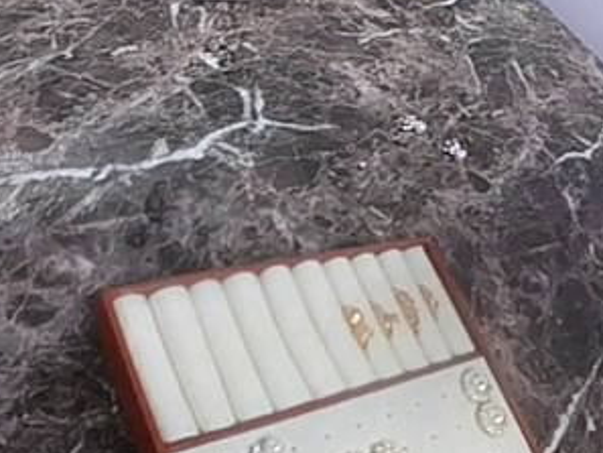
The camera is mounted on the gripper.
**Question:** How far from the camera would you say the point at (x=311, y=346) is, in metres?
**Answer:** 0.262 m

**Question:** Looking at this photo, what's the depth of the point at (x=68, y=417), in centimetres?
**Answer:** 23.0 cm

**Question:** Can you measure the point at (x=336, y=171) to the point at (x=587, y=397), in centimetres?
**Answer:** 17.7 cm

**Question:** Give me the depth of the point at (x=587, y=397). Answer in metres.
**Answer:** 0.336 m

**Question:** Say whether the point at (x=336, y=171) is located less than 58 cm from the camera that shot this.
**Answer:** yes

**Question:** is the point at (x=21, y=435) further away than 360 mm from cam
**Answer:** no

